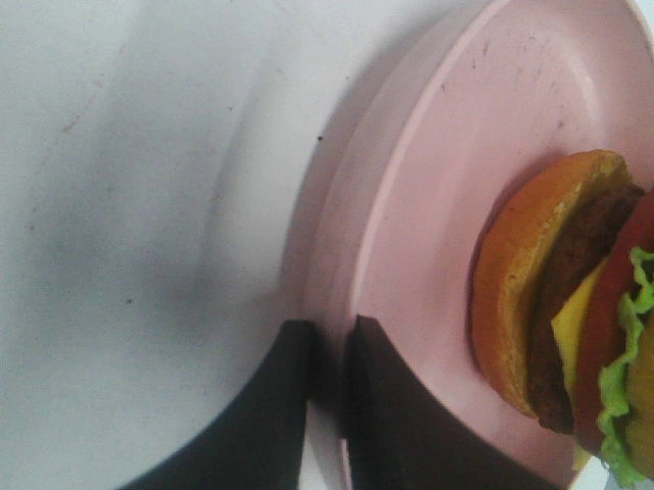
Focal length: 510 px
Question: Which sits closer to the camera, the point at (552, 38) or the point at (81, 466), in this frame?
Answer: point at (81, 466)

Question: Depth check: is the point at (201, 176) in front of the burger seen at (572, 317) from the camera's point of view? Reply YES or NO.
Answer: YES

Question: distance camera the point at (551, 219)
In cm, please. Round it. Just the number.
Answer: 17

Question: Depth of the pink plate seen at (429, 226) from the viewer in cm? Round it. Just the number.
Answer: 17

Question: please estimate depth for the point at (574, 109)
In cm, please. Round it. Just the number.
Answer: 21

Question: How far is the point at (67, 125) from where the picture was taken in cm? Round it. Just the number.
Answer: 11

